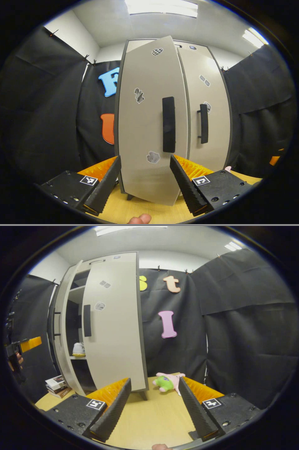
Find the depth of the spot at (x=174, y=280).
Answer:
Roughly 0.987 meters
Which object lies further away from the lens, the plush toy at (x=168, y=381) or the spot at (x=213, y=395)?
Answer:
The plush toy at (x=168, y=381)
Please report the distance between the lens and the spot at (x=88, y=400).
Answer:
Roughly 0.065 meters
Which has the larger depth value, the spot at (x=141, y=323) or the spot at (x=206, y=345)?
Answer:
The spot at (x=206, y=345)
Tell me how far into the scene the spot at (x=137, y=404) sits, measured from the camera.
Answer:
Roughly 0.437 meters
